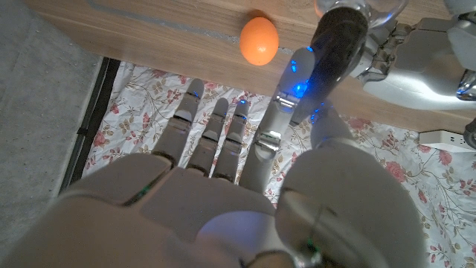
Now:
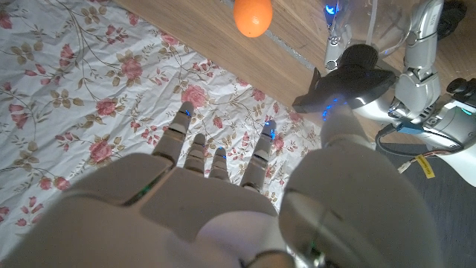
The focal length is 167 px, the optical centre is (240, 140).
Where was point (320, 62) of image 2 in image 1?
hidden
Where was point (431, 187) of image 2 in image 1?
out of view
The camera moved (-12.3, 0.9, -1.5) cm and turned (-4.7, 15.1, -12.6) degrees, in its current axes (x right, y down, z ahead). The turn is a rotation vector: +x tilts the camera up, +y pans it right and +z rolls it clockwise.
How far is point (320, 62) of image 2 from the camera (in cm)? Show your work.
In image 1: hidden, so can't triangulate
Depth ≈ 43.8 cm
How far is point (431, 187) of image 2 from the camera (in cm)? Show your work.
In image 1: out of view, so can't triangulate
Depth ≈ 81.3 cm
